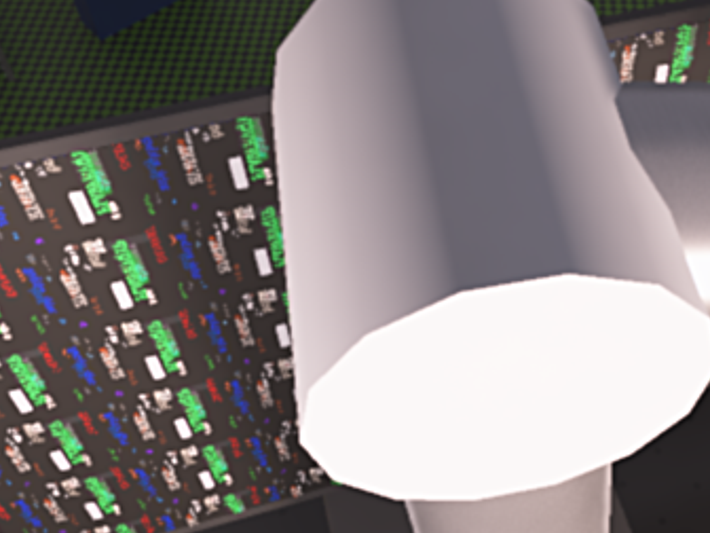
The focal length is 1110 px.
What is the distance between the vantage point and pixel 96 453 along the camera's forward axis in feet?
2.169

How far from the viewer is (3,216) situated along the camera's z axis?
0.494 metres

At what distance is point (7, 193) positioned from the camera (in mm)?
483

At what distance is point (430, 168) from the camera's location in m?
0.259

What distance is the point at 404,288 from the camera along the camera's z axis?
246mm

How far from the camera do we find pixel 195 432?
26.29 inches

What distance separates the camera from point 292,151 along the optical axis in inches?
11.87

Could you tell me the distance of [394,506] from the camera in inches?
34.83
